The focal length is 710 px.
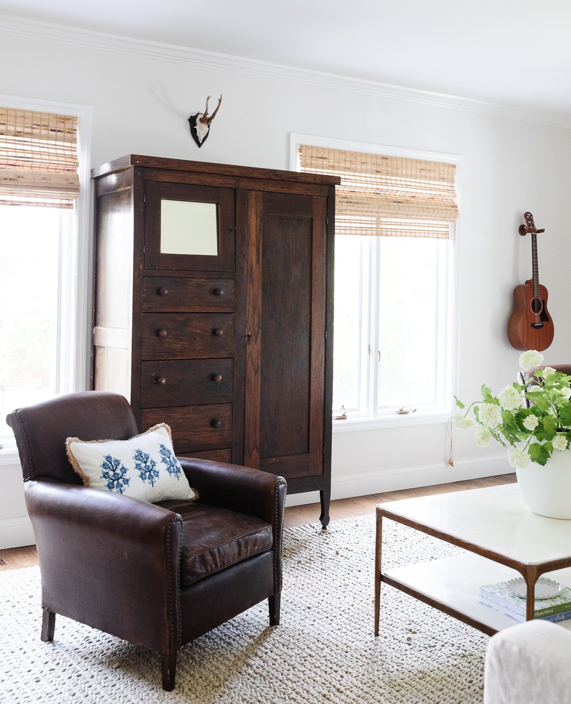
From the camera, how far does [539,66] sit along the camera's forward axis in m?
3.94

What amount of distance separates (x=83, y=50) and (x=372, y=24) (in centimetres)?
139

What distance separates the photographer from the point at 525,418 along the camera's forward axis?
90.6 inches

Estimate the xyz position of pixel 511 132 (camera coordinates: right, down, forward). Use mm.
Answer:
(1556, -1512, 4895)

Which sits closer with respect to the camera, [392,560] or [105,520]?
[105,520]

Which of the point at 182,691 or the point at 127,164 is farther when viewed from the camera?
the point at 127,164

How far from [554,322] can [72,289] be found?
11.2 ft

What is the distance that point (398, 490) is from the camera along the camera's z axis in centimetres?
455

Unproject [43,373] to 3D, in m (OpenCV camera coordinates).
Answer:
(-1.20, 0.11, 3.52)

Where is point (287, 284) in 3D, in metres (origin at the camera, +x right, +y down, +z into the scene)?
(0.01, -0.33, 3.53)

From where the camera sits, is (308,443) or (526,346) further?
(526,346)

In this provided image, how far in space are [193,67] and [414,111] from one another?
1507 millimetres

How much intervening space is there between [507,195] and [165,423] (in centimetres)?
310

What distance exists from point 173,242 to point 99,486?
4.14ft

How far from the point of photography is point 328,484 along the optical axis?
3.73m

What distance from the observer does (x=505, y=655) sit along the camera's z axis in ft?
3.58

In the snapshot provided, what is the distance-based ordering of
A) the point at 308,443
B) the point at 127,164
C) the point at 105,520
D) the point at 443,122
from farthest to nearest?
the point at 443,122 > the point at 308,443 > the point at 127,164 > the point at 105,520

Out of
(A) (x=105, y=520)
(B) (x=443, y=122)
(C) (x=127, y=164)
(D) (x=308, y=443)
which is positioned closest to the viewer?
(A) (x=105, y=520)

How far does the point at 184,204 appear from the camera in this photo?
3215mm

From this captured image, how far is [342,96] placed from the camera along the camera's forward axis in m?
4.21

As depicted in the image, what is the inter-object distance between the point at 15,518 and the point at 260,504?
5.00 ft

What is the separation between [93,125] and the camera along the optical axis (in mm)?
3494

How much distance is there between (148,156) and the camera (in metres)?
3.21
